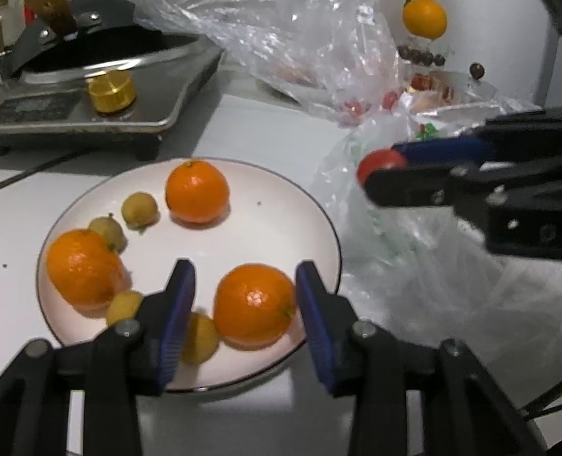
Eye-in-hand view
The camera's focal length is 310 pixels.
How far into the scene is pixel (x=263, y=449), counting from the camera? Answer in centimetres. Round it. Leave out the unit. 12
Answer this for the image: pixel (x=248, y=189) closer to the camera than pixel (x=56, y=361)? No.
Which is nearest the camera out of pixel (x=186, y=432) and pixel (x=392, y=148)? pixel (x=186, y=432)
Let me check the distance from pixel (x=56, y=361) to pixel (x=413, y=315). Answer in centimetres. Round it. Leave out the unit. 18
Tell me how far it is between pixel (x=263, y=449) and pixel (x=392, y=148). Answer in centimetres. Round it. Leave out the unit. 16
Measure pixel (x=127, y=12) to pixel (x=186, y=432), straight line. Answer in centimetres. Round it. Leave out the unit. 51
